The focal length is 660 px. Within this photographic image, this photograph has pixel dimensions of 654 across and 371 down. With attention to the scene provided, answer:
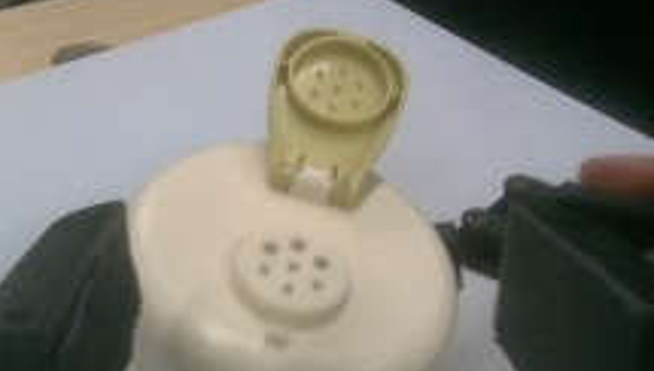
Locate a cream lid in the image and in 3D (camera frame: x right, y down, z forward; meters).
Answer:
(293, 299), at (-0.007, 0.022, 0.126)

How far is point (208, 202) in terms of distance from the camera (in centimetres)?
14.5

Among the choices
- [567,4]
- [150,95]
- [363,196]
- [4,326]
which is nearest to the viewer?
[4,326]

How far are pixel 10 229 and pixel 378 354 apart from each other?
201mm

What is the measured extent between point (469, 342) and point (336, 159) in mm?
167

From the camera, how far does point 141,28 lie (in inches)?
18.08

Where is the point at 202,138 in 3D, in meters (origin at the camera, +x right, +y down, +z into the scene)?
(-0.068, -0.025, 0.352)

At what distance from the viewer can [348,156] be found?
160mm

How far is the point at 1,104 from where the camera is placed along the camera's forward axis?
326 millimetres

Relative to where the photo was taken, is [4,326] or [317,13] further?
[317,13]

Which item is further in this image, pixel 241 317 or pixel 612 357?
pixel 241 317

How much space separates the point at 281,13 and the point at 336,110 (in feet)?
1.129

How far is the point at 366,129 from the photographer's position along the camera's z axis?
16.4cm

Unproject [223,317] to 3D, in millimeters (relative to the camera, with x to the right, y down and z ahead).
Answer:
(-20, 25, 124)

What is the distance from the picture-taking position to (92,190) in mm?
299

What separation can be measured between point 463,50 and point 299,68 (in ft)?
1.247

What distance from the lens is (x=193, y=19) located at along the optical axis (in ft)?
1.604

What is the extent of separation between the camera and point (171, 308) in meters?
0.125
